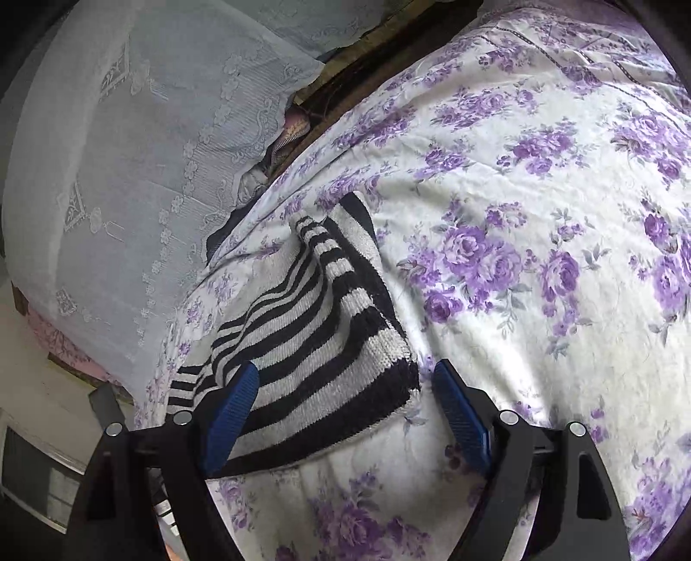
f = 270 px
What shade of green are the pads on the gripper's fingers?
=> They're blue, not green.
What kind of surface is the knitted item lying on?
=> It is lying on a white fabric covering printed with purple flowers.
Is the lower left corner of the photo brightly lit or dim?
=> Dim.
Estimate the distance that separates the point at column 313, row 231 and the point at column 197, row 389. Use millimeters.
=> 260
